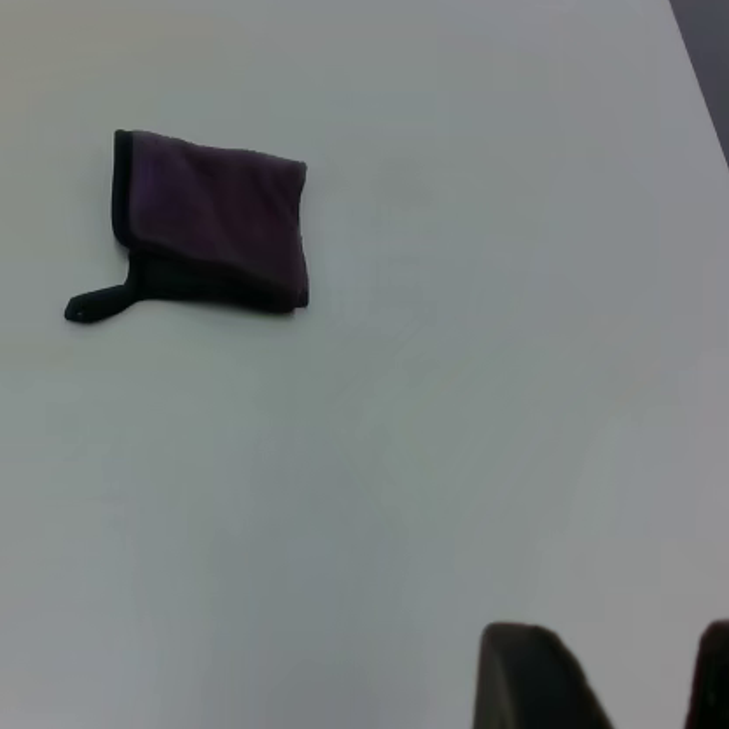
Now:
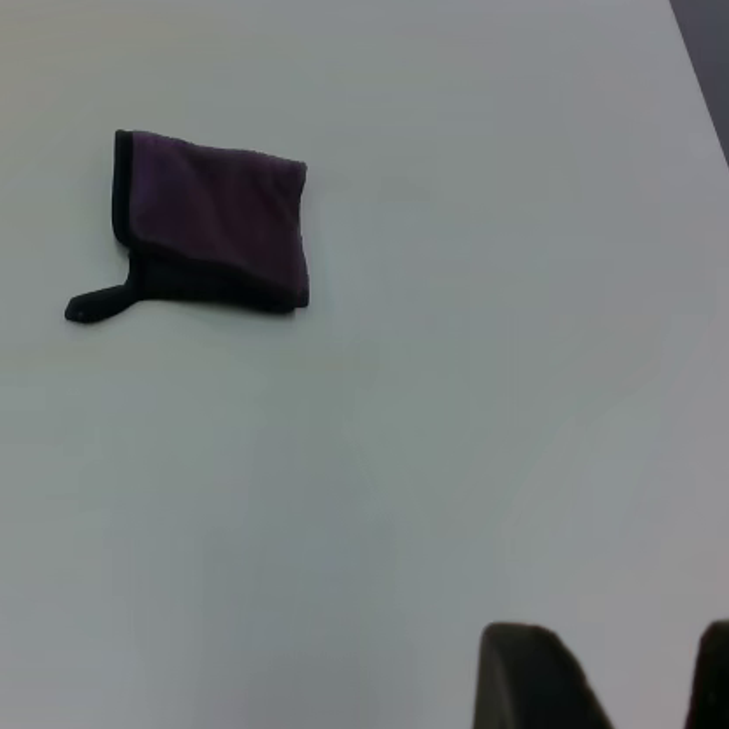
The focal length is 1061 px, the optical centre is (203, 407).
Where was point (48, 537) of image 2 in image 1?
[47, 537]
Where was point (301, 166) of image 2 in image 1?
[301, 166]
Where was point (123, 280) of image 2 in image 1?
[123, 280]
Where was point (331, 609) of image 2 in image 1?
[331, 609]
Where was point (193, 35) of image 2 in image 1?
[192, 36]
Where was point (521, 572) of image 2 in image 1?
[522, 572]
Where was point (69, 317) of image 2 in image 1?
[68, 317]
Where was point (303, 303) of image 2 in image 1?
[303, 302]
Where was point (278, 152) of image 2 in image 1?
[277, 153]
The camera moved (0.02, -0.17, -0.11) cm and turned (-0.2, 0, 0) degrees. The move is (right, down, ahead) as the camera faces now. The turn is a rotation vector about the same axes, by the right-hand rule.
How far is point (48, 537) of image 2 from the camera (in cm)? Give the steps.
Match in image 1: (47, 537)
Lens distortion: small
With the camera's turn undone = (47, 537) rotated by (0.2, 0, 0) degrees = (47, 533)
Shift in y = 533 - 537 = -4 px, too small to triangulate
Estimated depth ≈ 50.7 cm
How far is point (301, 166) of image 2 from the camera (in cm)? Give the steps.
Match in image 1: (301, 166)
Lens distortion: small
With the camera's turn undone = (301, 166) rotated by (0.2, 0, 0) degrees = (301, 162)
Shift in y = 162 - 166 = -4 px, too small to triangulate
Estimated depth ≈ 62.3 cm
